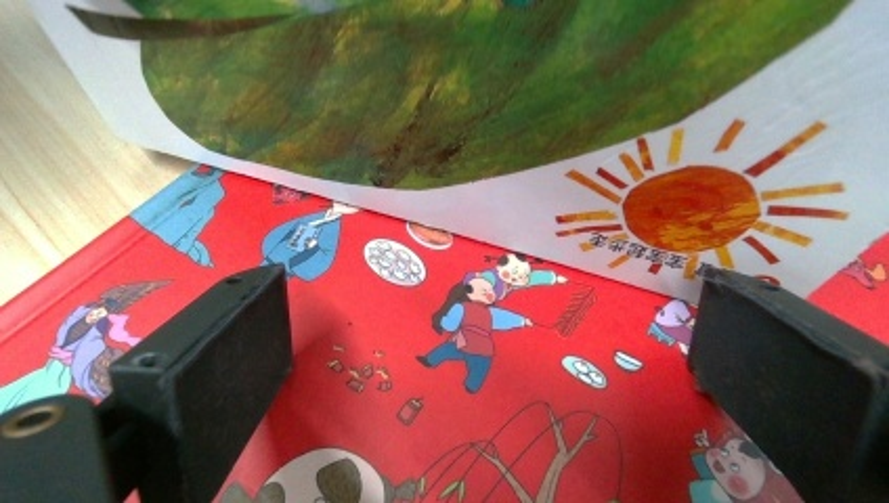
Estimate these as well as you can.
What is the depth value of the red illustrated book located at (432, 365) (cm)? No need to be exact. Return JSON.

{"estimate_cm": 10}

